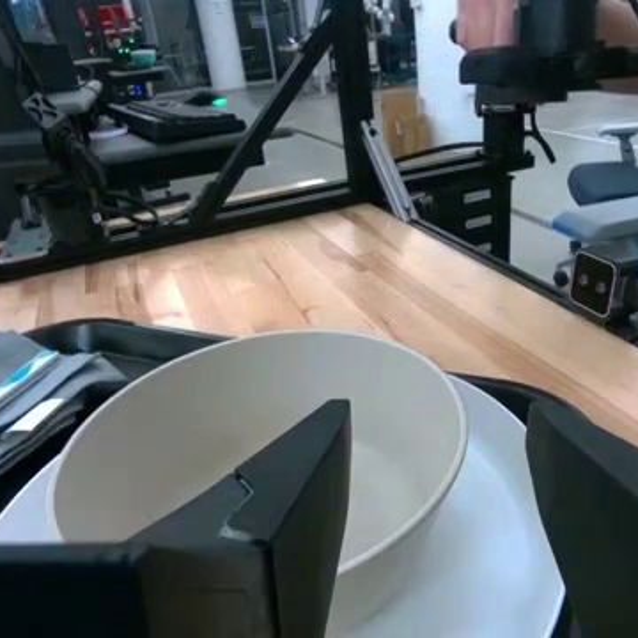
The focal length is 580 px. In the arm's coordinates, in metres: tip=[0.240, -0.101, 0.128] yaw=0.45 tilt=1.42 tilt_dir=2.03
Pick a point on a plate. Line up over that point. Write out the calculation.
Plate: at (482, 592)
Where the gripper would land: below the image
Error right in the image ≈ 0.020 m
Error up in the image ≈ 0.075 m
Image right, in the arm's axes = (cos(yaw), sin(yaw)) = (cos(0.45), sin(0.45)) = (0.900, 0.435)
Image up, in the arm's axes = (-sin(yaw), cos(yaw)) = (-0.435, 0.900)
Move = error right × image right + error up × image up = 0.020 × (0.900, 0.435) + 0.075 × (-0.435, 0.900) = (-0.015, 0.076) m
Target = tip + move = (0.240, -0.101) + (-0.015, 0.076) = (0.225, -0.025) m
Length of the move = √((-0.015)² + 0.076²) = 0.077 m
Lined up to begin with (within 0.02 m)? 0.077 ≥ 0.02, so no
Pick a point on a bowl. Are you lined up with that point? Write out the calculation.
Bowl: at (195, 417)
Where the gripper would land: below the image
Error right in the image ≈ -0.124 m
Error up in the image ≈ 0.164 m
Image right, in the arm's axes = (cos(yaw), sin(yaw)) = (cos(0.45), sin(0.45)) = (0.900, 0.435)
Image up, in the arm's axes = (-sin(yaw), cos(yaw)) = (-0.435, 0.900)
Move = error right × image right + error up × image up = -0.124 × (0.900, 0.435) + 0.164 × (-0.435, 0.900) = (-0.183, 0.094) m
Target = tip + move = (0.240, -0.101) + (-0.183, 0.094) = (0.057, -0.007) m
Length of the move = √((-0.183)² + 0.094²) = 0.206 m
Lined up (within 0.02 m)? 0.206 ≥ 0.02, so no
